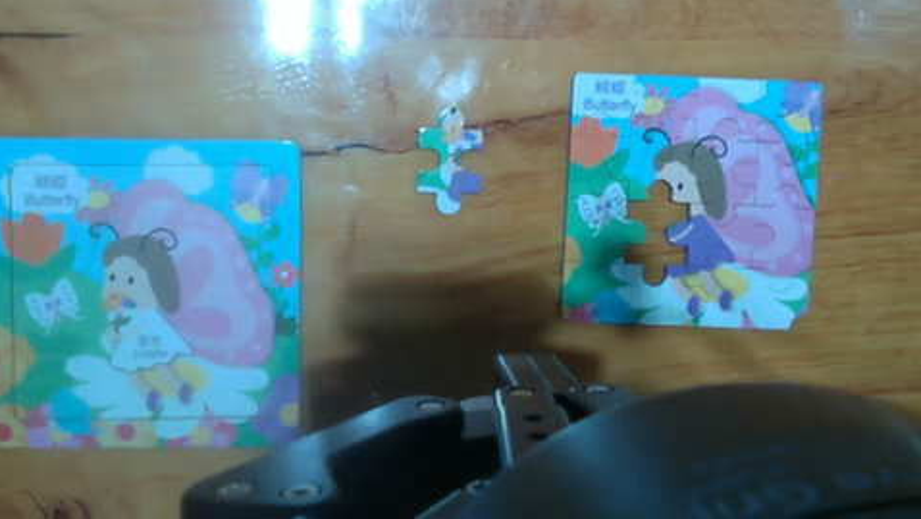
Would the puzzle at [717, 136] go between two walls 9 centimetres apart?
No
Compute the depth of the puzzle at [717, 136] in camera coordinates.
Approximately 42.2 centimetres.
